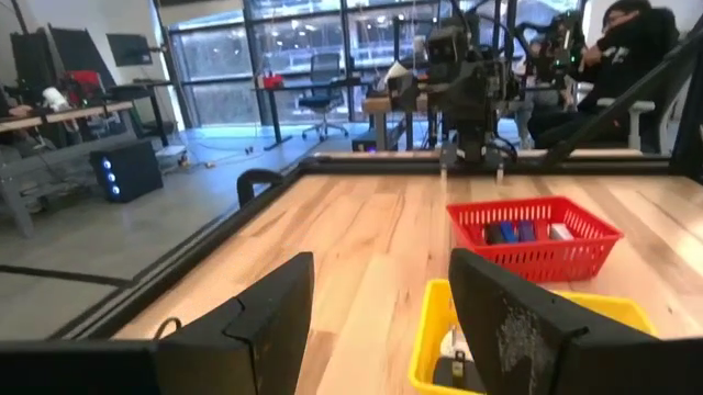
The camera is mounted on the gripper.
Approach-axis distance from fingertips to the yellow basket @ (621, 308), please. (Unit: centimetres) 12.0
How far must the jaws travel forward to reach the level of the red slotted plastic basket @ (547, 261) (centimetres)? 22.0
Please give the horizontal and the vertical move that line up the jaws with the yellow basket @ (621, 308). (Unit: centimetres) right 18.6, down 10.8
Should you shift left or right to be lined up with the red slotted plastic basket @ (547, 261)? right
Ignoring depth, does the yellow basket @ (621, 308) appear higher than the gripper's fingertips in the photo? no
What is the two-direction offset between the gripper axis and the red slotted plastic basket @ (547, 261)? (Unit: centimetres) right 18.5, down 12.5
